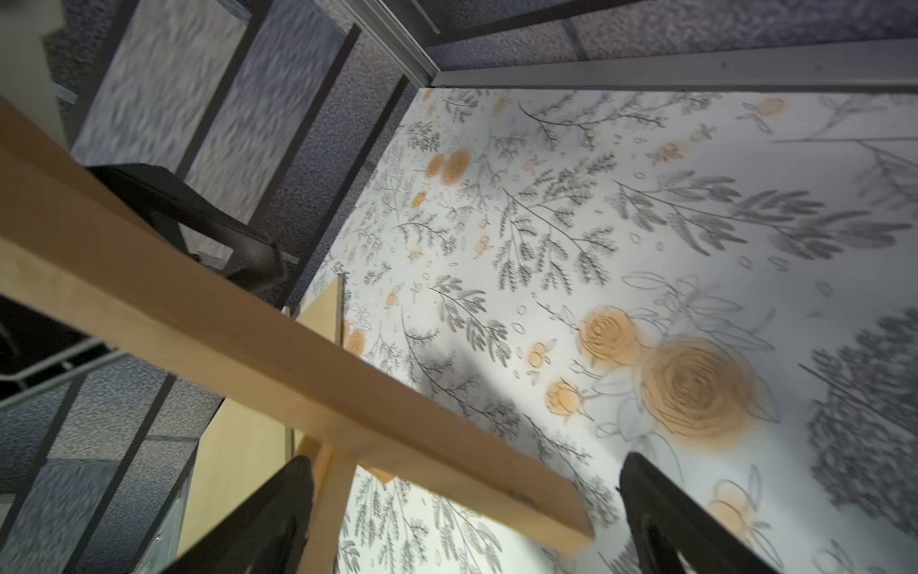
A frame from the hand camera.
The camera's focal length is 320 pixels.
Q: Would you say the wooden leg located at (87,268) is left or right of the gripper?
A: left
